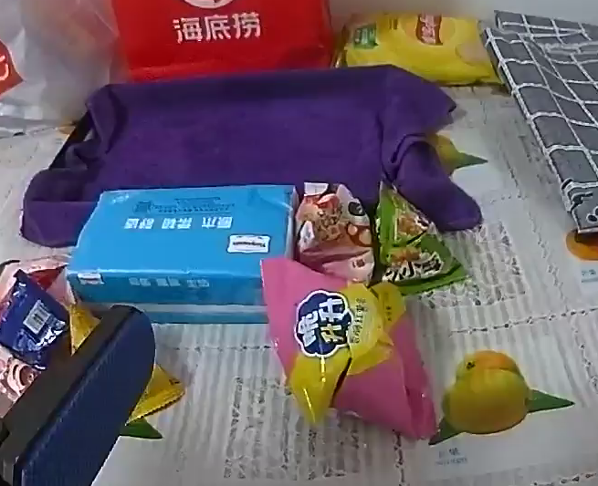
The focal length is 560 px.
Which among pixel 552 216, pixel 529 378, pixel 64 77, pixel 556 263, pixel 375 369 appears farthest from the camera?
pixel 64 77

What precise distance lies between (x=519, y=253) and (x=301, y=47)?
0.999 feet

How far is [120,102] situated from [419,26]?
0.344 m

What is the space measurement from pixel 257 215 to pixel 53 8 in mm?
368

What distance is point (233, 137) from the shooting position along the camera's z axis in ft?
1.775

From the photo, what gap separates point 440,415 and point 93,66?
20.18 inches

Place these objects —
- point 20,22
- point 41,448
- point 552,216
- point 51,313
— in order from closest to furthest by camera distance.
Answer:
point 41,448
point 51,313
point 552,216
point 20,22

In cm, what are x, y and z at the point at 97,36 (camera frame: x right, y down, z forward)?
(-23.9, -22.6, 58.6)

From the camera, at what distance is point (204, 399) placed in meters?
0.343

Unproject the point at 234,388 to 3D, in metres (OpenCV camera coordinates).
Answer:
(-0.042, 0.092, 0.346)

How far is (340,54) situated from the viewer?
1.858 feet

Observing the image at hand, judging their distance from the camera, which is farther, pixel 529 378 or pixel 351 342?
pixel 529 378

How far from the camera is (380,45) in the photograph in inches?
22.12

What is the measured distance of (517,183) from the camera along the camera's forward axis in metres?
0.438

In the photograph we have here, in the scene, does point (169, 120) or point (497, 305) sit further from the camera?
point (169, 120)

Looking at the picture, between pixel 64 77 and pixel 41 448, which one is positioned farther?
pixel 64 77

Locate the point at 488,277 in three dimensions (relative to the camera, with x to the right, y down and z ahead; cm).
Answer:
(13.2, 2.7, 37.9)

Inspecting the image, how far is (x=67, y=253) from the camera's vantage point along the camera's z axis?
1.490 feet

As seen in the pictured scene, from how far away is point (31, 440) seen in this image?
75mm

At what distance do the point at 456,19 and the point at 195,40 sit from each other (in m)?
0.295

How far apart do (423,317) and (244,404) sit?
12.9cm

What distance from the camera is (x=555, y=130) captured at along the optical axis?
0.427 metres

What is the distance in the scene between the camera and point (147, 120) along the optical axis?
1.911ft
